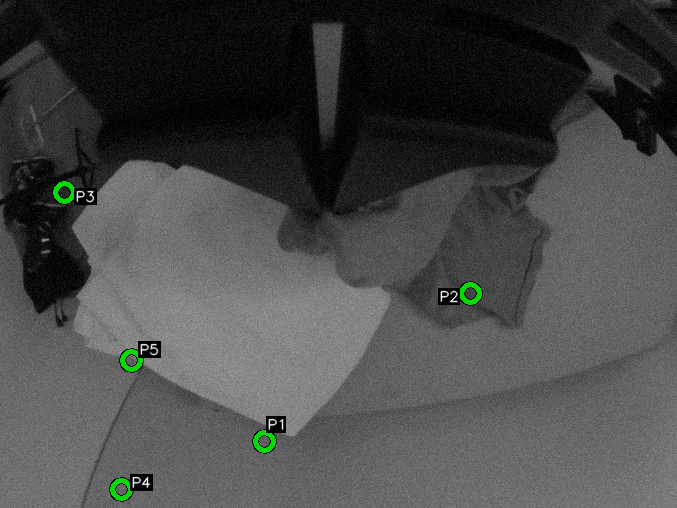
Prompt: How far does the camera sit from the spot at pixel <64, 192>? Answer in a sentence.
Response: Relative to the camera, the spot at pixel <64, 192> sits at a depth of 108.8 cm.

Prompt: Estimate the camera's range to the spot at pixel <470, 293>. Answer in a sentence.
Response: The spot at pixel <470, 293> lies at roughly 40.4 cm from the camera.

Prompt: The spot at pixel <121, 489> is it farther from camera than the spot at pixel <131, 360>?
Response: No.

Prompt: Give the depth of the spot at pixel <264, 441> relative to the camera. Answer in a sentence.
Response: The photo places the spot at pixel <264, 441> at a depth of 50.6 cm.

